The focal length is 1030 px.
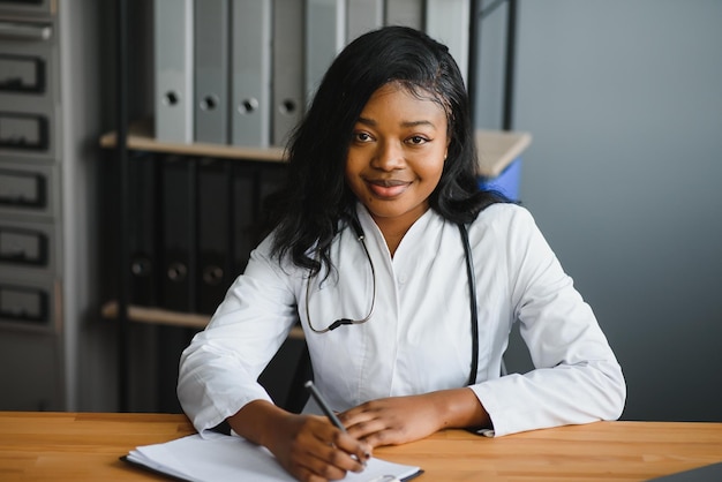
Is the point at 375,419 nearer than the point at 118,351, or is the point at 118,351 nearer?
the point at 375,419

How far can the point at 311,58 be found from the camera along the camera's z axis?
7.42 feet

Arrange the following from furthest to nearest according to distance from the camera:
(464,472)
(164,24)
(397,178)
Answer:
(164,24) > (397,178) > (464,472)

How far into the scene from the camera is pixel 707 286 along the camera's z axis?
104 inches

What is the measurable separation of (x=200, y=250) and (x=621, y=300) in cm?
110

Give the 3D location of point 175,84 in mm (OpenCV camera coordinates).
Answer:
(-424, -358, 2357)

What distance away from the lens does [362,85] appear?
1.45 m

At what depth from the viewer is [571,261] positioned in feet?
8.89

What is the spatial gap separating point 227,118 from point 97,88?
0.40 m

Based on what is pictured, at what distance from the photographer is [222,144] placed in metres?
2.37

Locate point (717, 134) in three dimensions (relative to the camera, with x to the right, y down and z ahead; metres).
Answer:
(0.88, -0.26, 2.54)

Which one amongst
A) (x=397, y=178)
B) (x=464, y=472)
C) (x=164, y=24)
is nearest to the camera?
(x=464, y=472)

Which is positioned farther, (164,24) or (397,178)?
(164,24)

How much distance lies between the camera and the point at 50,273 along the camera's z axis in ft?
8.11

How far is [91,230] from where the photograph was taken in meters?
2.57

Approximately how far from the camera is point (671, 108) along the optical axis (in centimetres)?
255

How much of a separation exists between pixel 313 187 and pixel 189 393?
1.28ft

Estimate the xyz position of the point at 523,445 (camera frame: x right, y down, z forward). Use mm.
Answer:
(199, 251, 1263)

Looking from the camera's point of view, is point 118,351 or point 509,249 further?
point 118,351

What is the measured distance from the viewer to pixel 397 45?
1.48m

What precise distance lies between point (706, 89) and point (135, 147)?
4.54ft

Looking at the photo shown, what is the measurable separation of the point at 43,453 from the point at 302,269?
1.64ft

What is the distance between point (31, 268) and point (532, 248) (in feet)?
4.58
